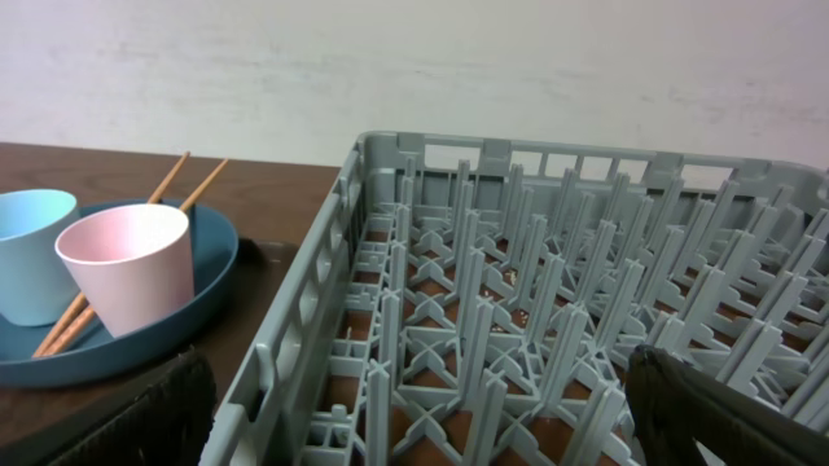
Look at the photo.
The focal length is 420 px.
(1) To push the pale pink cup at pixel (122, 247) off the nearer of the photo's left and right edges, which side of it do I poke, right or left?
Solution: Right
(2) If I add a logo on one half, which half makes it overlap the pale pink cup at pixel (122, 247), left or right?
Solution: Left
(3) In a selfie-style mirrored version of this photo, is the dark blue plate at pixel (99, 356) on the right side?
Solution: Yes
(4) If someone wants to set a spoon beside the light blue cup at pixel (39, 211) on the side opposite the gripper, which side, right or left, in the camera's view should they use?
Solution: Left
